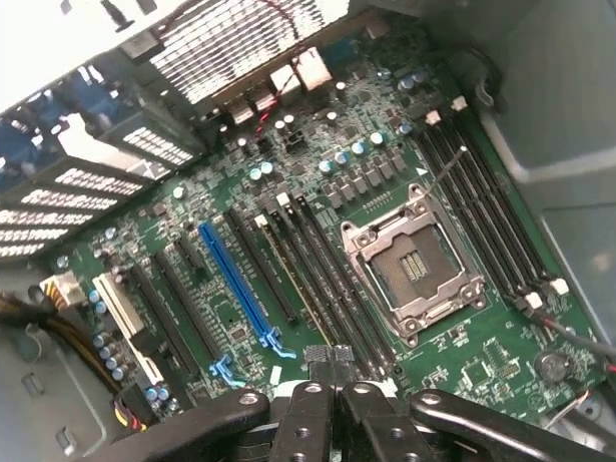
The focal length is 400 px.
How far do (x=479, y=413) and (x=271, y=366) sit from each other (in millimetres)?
211

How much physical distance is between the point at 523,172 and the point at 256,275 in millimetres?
201

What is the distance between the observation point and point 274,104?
0.280 metres

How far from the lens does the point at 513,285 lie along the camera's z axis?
27.8cm

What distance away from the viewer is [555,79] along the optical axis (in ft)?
0.664

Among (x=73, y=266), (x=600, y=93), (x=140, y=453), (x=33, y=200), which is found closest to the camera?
(x=140, y=453)

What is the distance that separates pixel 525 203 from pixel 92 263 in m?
0.317

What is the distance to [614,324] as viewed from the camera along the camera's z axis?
26.1cm

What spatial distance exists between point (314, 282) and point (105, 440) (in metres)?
0.174

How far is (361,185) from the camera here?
27.7 cm

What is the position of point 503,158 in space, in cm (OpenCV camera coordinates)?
(14.0, -5.2, 28.2)

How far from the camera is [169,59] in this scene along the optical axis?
19.0 centimetres

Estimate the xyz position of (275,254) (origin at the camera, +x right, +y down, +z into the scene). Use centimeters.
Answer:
(-2.3, 1.7, 28.2)

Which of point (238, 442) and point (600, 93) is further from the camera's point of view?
point (600, 93)

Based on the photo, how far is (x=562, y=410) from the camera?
272 mm

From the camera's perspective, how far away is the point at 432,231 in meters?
0.280

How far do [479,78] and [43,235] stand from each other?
0.304 meters

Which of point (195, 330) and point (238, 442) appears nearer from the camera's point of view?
point (238, 442)

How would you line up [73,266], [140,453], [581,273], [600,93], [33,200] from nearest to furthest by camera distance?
[140,453], [600,93], [33,200], [581,273], [73,266]

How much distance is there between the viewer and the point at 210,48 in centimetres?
20.1

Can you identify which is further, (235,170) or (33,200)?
(235,170)

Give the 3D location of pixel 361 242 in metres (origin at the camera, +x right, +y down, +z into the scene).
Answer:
(0.038, 0.008, 0.280)

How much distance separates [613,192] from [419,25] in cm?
17.0
